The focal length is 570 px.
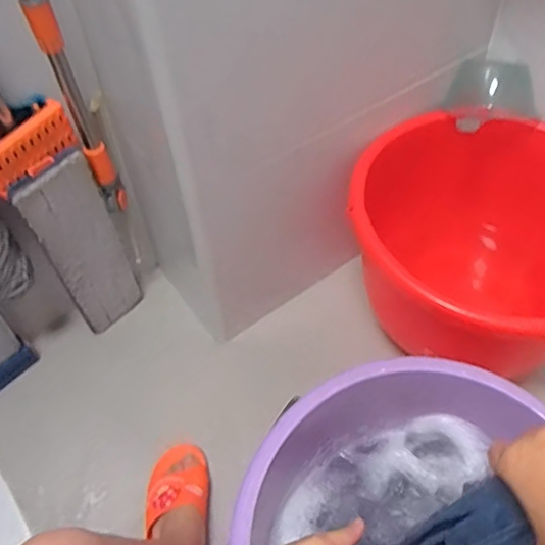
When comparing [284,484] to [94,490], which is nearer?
[284,484]

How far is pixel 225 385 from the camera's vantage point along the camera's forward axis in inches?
42.34

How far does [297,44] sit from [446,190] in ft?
1.439

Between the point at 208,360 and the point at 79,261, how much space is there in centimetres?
29.6

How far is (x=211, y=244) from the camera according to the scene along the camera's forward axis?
35.35 inches

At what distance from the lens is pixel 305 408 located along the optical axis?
2.015 feet

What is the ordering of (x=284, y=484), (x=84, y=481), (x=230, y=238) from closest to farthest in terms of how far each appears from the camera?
(x=284, y=484)
(x=230, y=238)
(x=84, y=481)

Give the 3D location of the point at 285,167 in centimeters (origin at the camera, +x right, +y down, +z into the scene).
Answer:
(2.1, -16.3, 87.6)

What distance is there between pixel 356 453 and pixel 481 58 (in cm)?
72.7

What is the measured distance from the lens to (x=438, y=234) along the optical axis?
1064 millimetres

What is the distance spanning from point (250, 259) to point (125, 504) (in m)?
0.453

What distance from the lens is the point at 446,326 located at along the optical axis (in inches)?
29.73

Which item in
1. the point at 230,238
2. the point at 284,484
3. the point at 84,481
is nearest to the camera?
the point at 284,484

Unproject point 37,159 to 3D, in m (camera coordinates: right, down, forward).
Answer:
(-0.313, -0.153, 0.790)

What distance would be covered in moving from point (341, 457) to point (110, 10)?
649mm

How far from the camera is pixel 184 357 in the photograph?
42.86 inches

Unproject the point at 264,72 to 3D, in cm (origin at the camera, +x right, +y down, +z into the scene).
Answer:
(-0.9, -25.7, 72.1)

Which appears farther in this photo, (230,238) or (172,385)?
(172,385)

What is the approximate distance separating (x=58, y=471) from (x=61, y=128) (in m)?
0.575

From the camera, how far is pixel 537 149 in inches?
36.61

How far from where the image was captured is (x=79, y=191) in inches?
33.31

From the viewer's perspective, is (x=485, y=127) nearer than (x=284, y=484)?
No

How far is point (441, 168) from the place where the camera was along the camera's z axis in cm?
99.8
